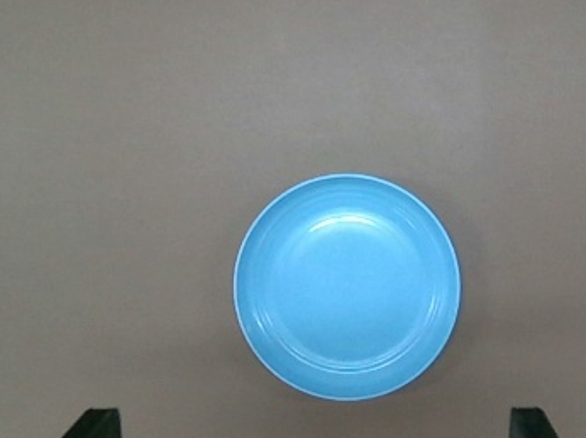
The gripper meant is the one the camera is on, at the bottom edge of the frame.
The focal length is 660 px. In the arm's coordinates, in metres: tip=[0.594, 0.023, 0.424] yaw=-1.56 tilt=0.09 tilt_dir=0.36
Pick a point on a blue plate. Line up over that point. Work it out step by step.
Blue plate: pixel (348, 268)
Where the gripper would land: (364, 240)
Error right in the picture: about -0.015 m
Error up in the picture: about -0.024 m
Picture right, in the arm's axes = (cos(yaw), sin(yaw)) = (cos(-1.56), sin(-1.56)) = (0.011, -1.000)
Picture up, in the arm's axes = (-sin(yaw), cos(yaw)) = (1.000, 0.011)
Move = error right * picture right + error up * picture up = -0.015 * (0.011, -1.000) + (-0.024) * (1.000, 0.011) = (-0.024, 0.015) m
New position = tip + move = (0.594, 0.023) + (-0.024, 0.015) = (0.570, 0.038) m
Distance to move = sqrt((-0.024)^2 + 0.015^2) = 0.028 m
Lined up before moving (within 0.02 m)? 0.028 >= 0.02, so no
